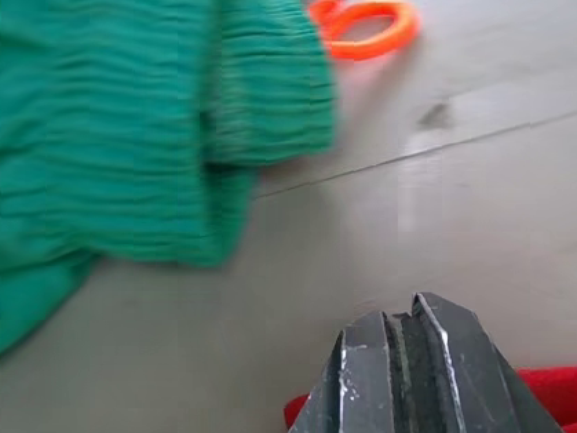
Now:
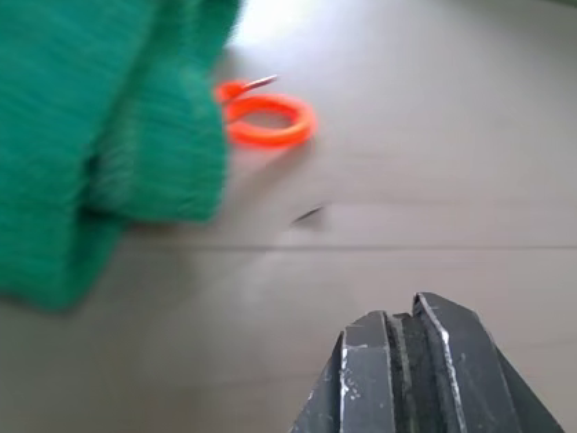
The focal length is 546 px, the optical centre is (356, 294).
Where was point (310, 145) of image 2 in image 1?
[420, 39]
